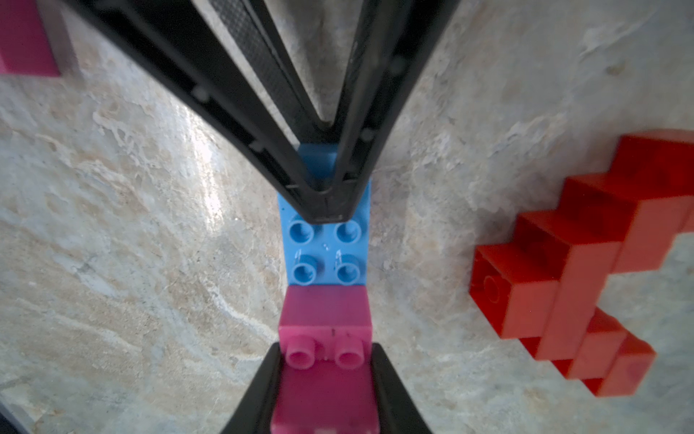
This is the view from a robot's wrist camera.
the top pink brick seen at column 325, row 398 camera depth: 0.076 metres
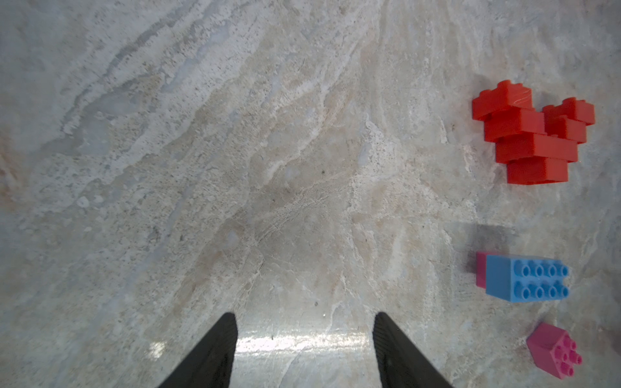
the longer blue brick seen at column 527, row 278 camera depth: 0.176 metres
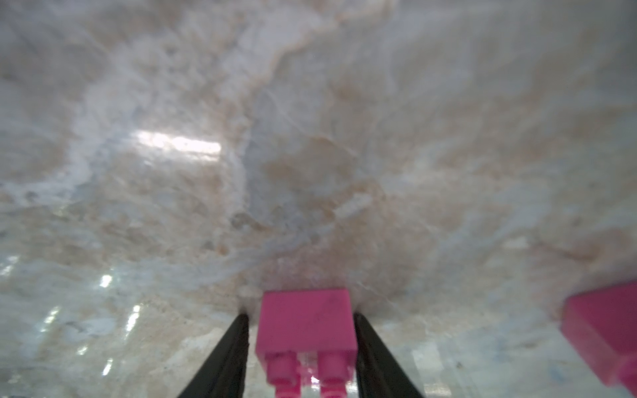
the pink square brick seen at column 306, row 320 camera depth: 0.077 metres
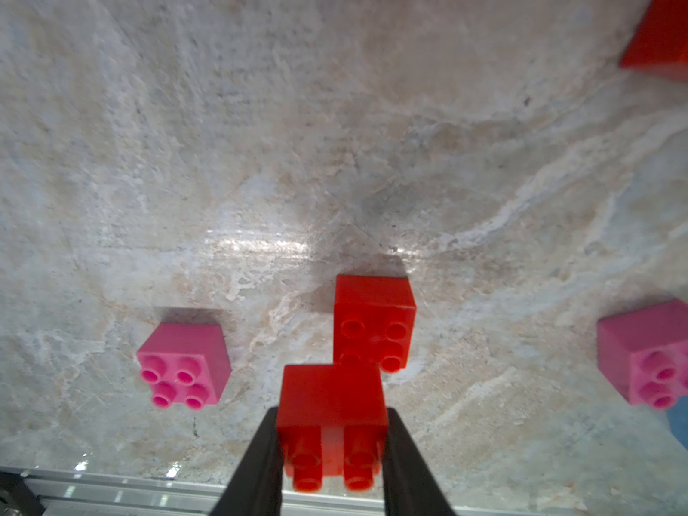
the table seen at column 257, row 134 camera depth: 0.102 metres
